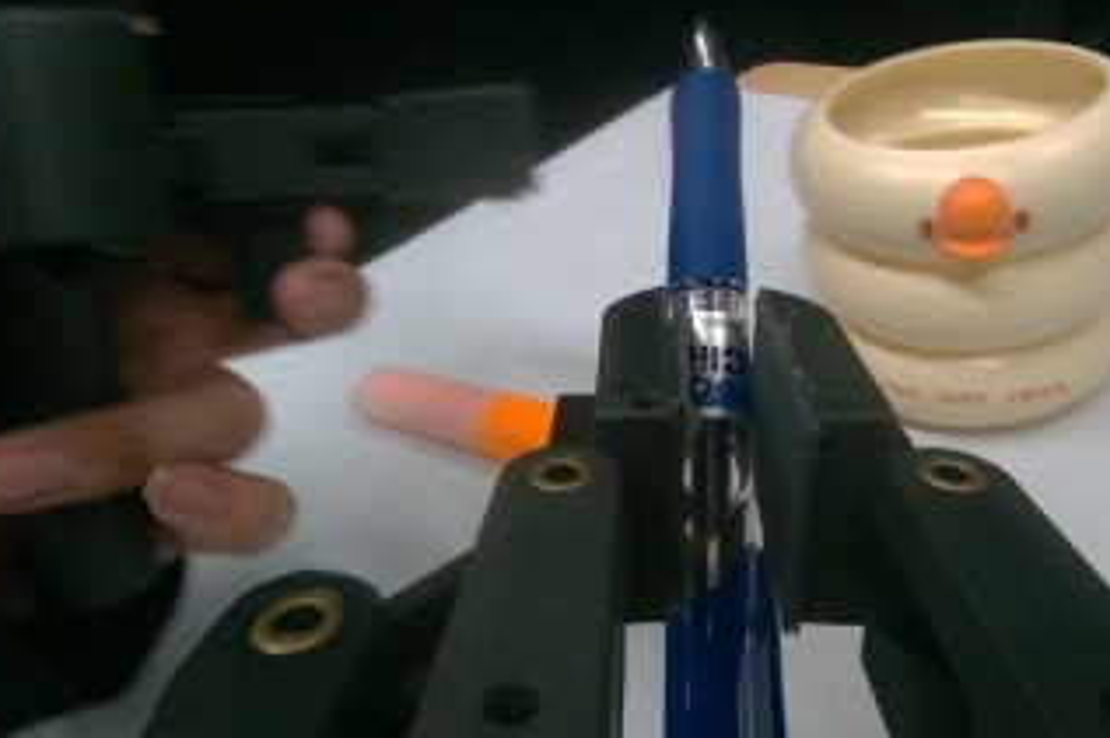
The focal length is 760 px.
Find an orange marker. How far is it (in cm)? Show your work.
Position in the image: (456, 410)
Endpoints: (446, 446), (459, 384)
Apparent span = sqrt((459 - 446)^2 + (446 - 384)^2) = 63 px
True span: about 2.5 cm
Distance = focal length * true span / apparent span = 760 * 2.5 / 63 = 30.2 cm
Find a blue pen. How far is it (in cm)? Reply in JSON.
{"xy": [705, 197], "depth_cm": 9.7}
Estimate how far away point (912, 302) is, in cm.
22.1
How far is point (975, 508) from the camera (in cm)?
6.4
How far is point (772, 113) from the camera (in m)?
0.499
